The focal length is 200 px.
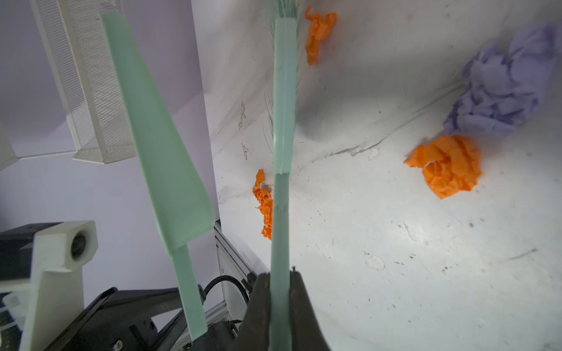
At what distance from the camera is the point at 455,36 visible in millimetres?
110

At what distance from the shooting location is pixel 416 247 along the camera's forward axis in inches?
5.82

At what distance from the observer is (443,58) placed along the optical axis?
11.7 centimetres

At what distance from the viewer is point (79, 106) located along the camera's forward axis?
34.7cm

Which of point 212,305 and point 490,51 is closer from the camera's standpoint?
point 490,51

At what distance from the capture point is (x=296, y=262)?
27.8cm

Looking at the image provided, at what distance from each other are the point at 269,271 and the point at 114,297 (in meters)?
0.230

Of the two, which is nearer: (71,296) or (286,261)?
(286,261)

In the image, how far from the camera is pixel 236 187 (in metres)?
0.399

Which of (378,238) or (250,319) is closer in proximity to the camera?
(250,319)

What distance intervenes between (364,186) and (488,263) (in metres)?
0.084

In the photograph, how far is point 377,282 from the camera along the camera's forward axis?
0.595 ft

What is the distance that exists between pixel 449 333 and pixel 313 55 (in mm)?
235

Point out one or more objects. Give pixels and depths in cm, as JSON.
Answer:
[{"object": "green brush", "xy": [281, 197], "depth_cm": 9.7}]

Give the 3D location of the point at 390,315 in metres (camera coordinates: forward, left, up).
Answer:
(0.176, -0.101, -0.122)

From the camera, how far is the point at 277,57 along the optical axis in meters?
0.086

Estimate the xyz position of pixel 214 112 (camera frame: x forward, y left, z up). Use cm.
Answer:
(41.5, 13.3, 11.3)

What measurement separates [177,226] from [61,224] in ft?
0.404
